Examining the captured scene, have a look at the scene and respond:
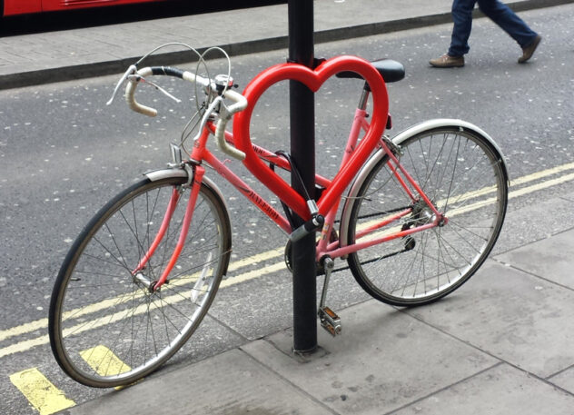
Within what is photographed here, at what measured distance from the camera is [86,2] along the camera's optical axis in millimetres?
11836

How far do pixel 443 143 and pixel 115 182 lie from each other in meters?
2.84

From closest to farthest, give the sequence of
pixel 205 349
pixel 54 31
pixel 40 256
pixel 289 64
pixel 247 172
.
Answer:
1. pixel 289 64
2. pixel 205 349
3. pixel 40 256
4. pixel 247 172
5. pixel 54 31

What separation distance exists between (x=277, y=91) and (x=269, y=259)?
156 inches

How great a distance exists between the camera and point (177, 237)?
3.76 metres

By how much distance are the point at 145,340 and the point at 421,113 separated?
4597mm

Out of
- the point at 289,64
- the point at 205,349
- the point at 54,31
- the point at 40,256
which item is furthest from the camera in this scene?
the point at 54,31

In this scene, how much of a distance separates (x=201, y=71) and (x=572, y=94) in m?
4.12

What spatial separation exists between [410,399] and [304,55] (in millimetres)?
1416

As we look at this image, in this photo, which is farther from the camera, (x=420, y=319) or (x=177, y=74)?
(x=420, y=319)

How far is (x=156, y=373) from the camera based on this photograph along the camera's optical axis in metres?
3.69

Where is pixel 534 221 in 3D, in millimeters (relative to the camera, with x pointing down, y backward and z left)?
(85, -5344, -1536)

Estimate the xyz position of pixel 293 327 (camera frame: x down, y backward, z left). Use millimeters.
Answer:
(524, -3768, -30)

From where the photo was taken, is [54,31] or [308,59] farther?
[54,31]

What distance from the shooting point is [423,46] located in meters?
11.0

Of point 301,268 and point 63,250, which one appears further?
point 63,250

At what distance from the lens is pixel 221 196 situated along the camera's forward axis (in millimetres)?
3631

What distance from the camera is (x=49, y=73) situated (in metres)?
9.33

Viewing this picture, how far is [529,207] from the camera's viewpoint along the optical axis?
5598 millimetres

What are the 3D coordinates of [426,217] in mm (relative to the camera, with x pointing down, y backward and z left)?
(49, -4195, -679)

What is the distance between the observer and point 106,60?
31.9ft

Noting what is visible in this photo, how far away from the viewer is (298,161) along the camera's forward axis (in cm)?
353

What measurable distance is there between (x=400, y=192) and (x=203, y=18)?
8.88 m
